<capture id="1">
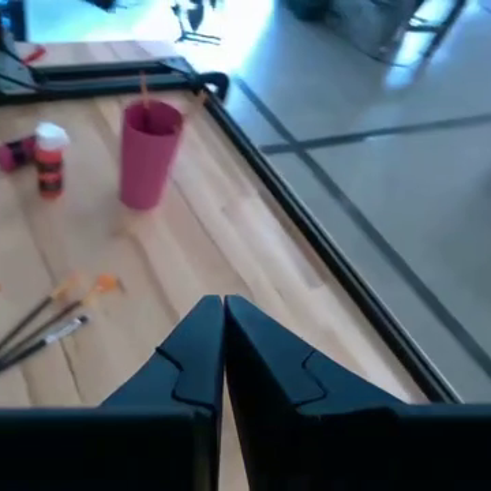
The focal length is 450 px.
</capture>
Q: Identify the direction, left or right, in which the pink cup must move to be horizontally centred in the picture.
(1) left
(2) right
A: 2
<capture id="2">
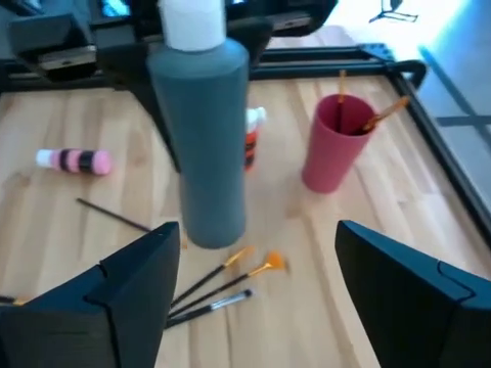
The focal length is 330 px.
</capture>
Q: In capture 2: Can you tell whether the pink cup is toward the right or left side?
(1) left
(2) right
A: 2
